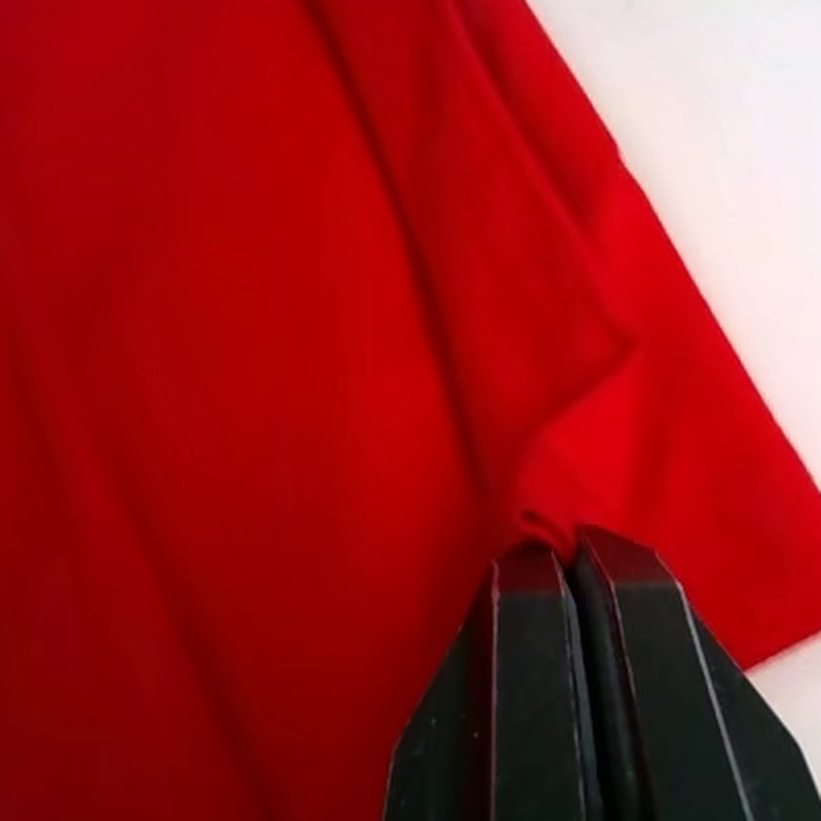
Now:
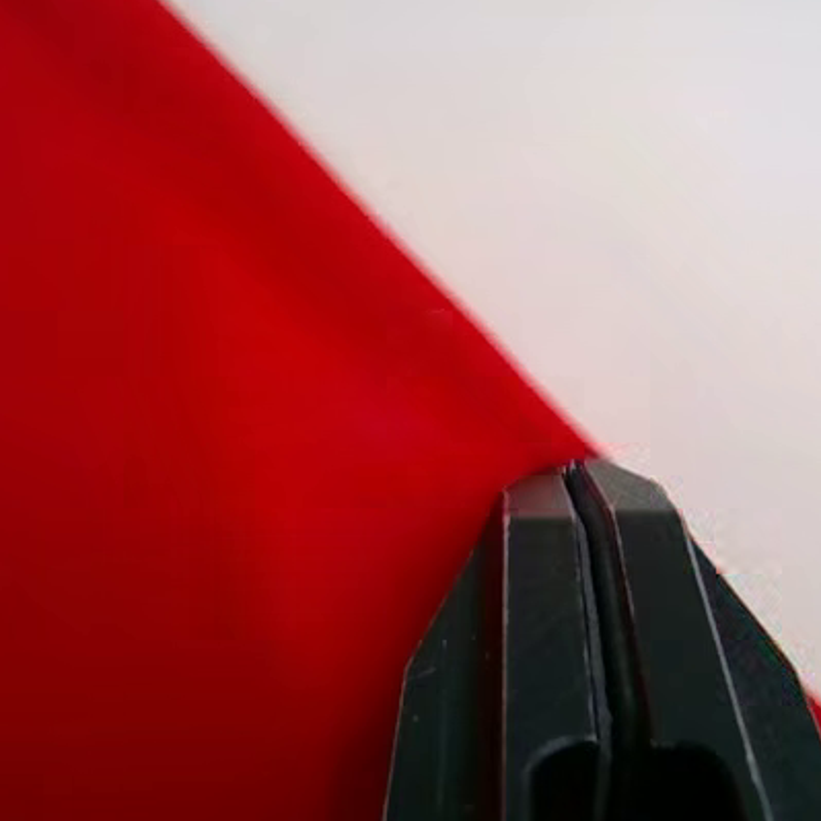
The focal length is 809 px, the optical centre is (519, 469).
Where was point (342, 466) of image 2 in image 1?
[402, 59]
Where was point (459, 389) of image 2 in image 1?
[486, 26]
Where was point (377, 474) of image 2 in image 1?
[422, 68]
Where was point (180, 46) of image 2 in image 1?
out of view
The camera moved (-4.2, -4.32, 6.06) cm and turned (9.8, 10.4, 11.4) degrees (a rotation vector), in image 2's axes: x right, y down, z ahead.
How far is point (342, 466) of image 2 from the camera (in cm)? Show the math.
Match in image 1: (402, 59)
Lens distortion: small
Corrected for the turn = (402, 59) rotated by (-9.8, -10.4, -11.4) degrees = (195, 248)
Shift in y = 248 − 466 = -218 px
Pixels from centre = 248 − 469 = -221 px
Depth = (focal length × move down − pixels from centre × move ahead) ÷ shift = (809 × (-4.32) − (-221) × 6.06) ÷ (-218) = (-3494.88 − (-1339.26)) ÷ (-218) = -2155.62 ÷ (-218) = 9.9 cm
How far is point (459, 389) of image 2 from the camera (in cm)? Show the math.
Match in image 1: (486, 26)
Lens distortion: small
Corrected for the turn = (486, 26) rotated by (-9.8, -10.4, -11.4) degrees = (274, 209)
Shift in x = 274 − 459 = -185 px
Pixels from centre = 274 − 519 = -245 px
Depth = (focal length × move right − pixels from centre × move ahead) ÷ shift = (809 × (-4.2) − (-245) × 6.06) ÷ (-185) = (-3397.8 − (-1484.7)) ÷ (-185) = -1913.1 ÷ (-185) = 10.3 cm
